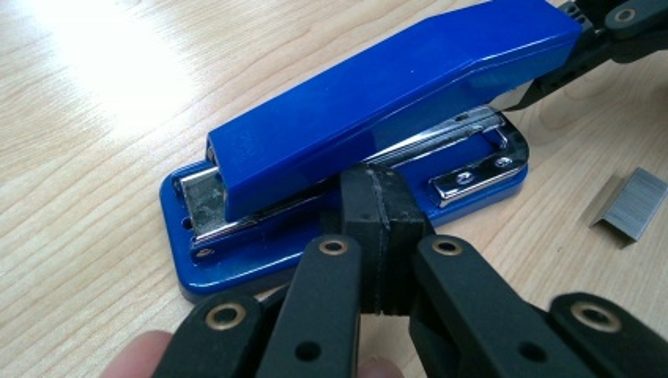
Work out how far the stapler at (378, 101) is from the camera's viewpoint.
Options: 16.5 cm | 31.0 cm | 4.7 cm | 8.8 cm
8.8 cm
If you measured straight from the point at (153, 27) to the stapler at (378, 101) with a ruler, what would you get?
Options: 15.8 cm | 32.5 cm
15.8 cm
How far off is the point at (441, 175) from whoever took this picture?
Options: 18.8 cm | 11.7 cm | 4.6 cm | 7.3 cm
11.7 cm
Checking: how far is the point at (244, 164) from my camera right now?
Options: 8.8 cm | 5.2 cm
8.8 cm
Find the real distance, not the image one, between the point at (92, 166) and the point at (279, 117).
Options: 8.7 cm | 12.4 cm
8.7 cm
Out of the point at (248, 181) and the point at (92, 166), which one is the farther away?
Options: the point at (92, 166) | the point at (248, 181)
the point at (92, 166)
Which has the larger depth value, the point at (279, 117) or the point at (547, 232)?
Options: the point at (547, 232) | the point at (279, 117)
the point at (547, 232)
